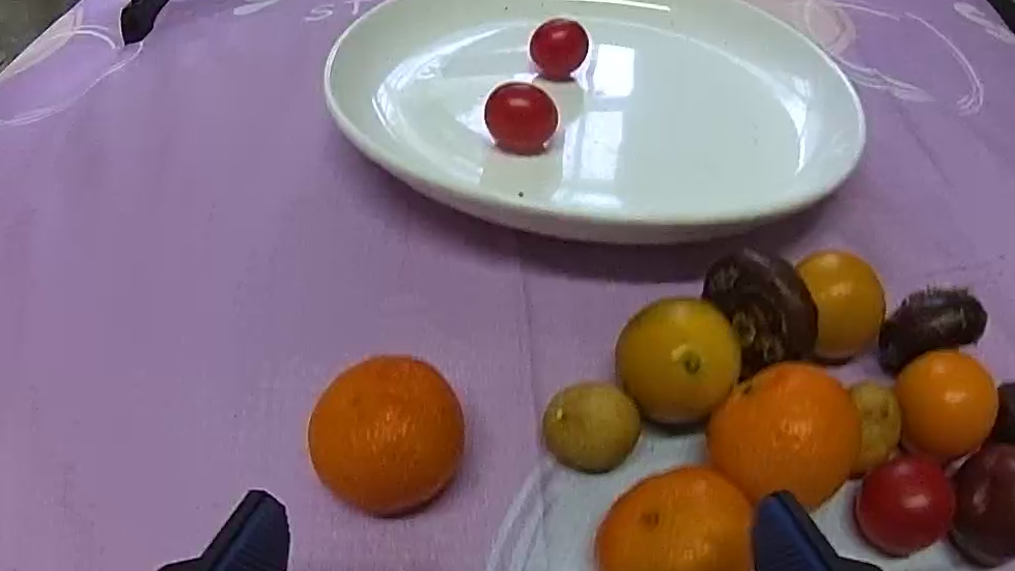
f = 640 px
Suppose one were moved onto the camera's line of sight to the other, both keeping their distances. Which of the small red tomato at [518, 113] or the large orange at [789, 431] would be blocked?
the small red tomato
A card covers exactly one half of the image, left or right. Which half must it be if the large orange at [789, 431] is hidden?
right
Placing a thin print of this photo face up on a lightbox and looking down, which side would the large orange at [789, 431] appear on: left or right?
right
